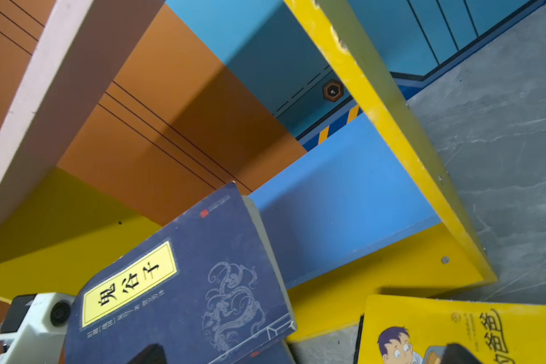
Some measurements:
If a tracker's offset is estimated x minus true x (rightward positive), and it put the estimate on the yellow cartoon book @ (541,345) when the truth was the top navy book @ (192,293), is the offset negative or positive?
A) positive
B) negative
A

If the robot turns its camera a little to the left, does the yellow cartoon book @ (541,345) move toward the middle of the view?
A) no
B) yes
A

